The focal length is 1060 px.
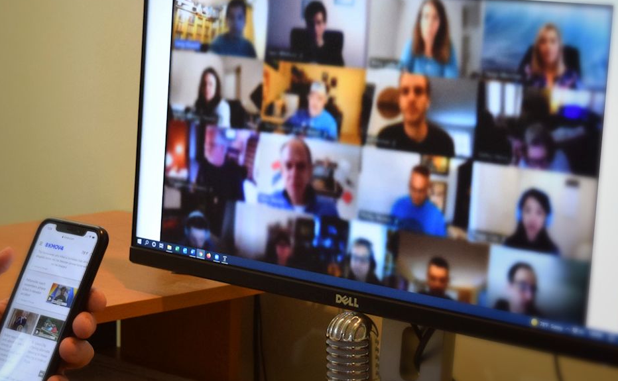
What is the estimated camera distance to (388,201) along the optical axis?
88cm

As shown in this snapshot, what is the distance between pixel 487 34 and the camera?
0.82m

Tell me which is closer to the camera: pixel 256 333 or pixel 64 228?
pixel 64 228

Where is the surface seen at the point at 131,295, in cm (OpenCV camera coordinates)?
(-18, 10, 105)

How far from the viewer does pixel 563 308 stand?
0.80 meters

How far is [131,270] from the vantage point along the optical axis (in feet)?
3.80

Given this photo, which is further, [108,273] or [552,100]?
[108,273]

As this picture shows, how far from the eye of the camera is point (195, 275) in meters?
1.02

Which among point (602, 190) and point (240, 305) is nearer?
point (602, 190)

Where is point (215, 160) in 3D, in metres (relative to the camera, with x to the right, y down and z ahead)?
(-0.09, -0.03, 0.99)

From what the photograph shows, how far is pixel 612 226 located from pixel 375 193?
0.20 metres

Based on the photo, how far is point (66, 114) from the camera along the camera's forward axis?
1580 mm

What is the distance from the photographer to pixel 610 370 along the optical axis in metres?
1.02

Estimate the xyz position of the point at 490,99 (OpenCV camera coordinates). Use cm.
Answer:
(14, -7, 82)

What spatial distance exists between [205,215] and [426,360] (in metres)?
0.25

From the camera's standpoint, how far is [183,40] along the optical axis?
40.0 inches

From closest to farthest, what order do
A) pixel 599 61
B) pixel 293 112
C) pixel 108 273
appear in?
pixel 599 61
pixel 293 112
pixel 108 273

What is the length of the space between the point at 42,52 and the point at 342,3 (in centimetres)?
83

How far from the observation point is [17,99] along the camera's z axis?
1.67 meters

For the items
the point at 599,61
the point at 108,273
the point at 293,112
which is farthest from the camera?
the point at 108,273

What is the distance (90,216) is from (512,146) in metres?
0.76

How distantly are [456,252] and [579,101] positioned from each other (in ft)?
0.50

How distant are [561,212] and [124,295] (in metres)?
0.46
